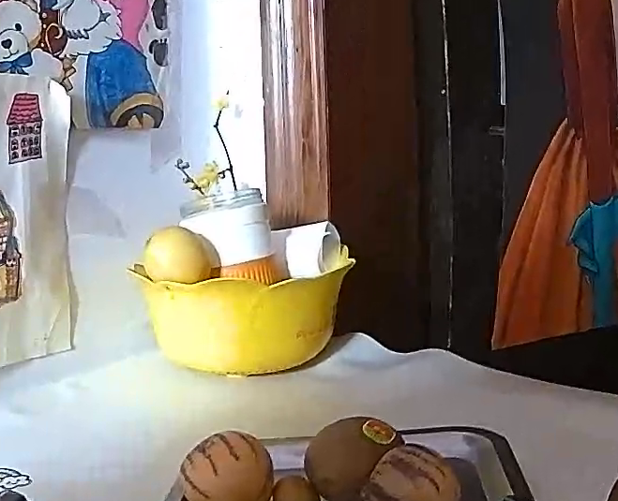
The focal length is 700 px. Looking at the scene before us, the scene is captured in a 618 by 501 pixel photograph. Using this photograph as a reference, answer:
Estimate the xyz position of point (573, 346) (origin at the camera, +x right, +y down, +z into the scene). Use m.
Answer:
(0.439, 0.151, 1.098)

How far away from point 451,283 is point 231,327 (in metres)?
0.432

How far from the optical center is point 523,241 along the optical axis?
100.0 centimetres

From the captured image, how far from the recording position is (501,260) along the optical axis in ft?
3.211

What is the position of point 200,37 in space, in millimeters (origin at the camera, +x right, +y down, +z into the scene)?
(-118, -240, 755)

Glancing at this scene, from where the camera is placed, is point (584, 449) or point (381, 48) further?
point (381, 48)

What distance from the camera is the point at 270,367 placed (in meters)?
0.613

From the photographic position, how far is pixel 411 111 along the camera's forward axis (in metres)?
0.868

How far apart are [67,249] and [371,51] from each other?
0.405 metres

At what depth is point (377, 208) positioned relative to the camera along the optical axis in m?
0.814

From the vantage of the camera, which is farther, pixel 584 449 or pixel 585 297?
pixel 585 297

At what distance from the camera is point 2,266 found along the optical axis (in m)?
0.562

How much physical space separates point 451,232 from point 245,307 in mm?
428

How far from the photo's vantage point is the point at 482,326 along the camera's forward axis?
97.7 centimetres

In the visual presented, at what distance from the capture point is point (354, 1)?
754 mm

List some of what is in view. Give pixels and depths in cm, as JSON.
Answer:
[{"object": "metal tray", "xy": [481, 449], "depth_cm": 42.1}, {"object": "yellow bowl", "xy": [246, 325], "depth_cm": 58.6}, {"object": "small round brown fruit", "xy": [293, 497], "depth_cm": 36.4}, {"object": "striped fruit", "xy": [225, 472], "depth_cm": 35.8}, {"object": "sticker", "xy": [378, 432], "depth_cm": 37.5}]

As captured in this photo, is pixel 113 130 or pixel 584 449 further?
pixel 113 130

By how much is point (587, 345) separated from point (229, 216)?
76.5cm
